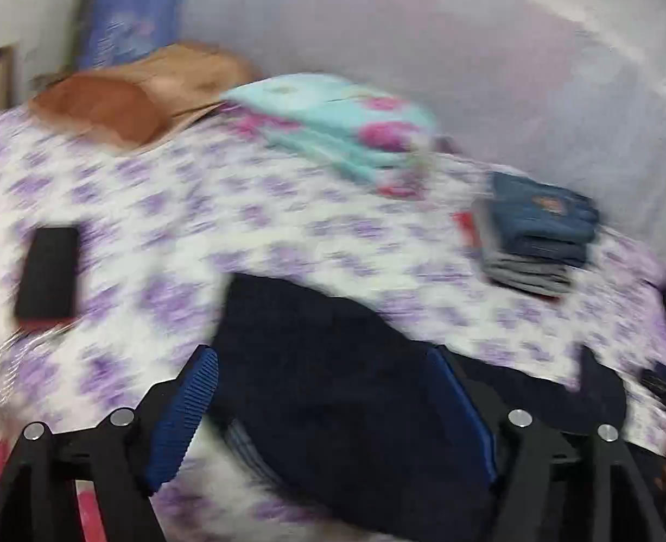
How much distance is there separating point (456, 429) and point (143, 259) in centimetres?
30.8

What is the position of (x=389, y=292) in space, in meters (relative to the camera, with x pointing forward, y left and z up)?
(0.396, -0.067, -0.026)

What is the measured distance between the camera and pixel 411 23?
72.4 cm

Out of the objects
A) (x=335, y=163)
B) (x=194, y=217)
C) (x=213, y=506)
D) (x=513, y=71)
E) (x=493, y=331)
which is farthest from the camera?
(x=513, y=71)

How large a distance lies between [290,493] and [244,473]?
0.114 feet

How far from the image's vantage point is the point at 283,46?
0.83m

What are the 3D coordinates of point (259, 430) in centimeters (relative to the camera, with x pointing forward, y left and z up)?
(21.4, 5.1, -11.3)

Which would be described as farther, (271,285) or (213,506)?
(271,285)

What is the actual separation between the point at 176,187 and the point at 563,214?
625 mm

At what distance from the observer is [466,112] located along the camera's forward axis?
0.85m

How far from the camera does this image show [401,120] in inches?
26.81

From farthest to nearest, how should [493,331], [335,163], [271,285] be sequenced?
[335,163], [493,331], [271,285]

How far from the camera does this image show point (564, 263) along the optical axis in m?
0.50

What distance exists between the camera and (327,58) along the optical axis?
83.7 cm

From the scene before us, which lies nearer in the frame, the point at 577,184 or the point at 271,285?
the point at 271,285

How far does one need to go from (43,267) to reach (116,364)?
0.465 feet

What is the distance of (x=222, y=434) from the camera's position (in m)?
0.21

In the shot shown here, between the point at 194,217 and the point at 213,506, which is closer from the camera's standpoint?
the point at 213,506

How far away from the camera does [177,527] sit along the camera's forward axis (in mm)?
149

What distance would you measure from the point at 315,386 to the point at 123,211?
0.30 metres

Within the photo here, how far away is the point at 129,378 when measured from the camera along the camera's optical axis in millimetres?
204

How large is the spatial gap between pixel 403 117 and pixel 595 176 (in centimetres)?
65.6

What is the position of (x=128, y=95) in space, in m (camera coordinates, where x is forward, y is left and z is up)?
(0.458, 0.365, 0.316)
